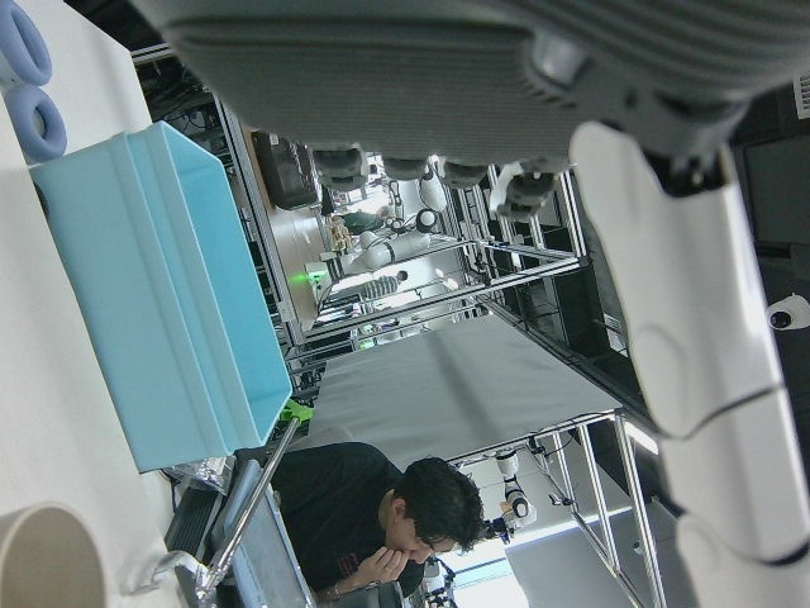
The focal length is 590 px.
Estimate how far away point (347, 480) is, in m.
1.492
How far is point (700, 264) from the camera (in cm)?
7.4
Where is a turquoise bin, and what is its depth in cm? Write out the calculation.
Position in the image: (147, 233)
Endpoints: (115, 137), (225, 454)
Span in pixels = √((225 - 115)² + (454 - 137)²) = 336 px
Actual span ≈ 30.8 cm
Depth = focal length × actual span / span in pixels = 590 × 30.8 / 336 = 54.1 cm
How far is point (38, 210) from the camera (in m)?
0.513
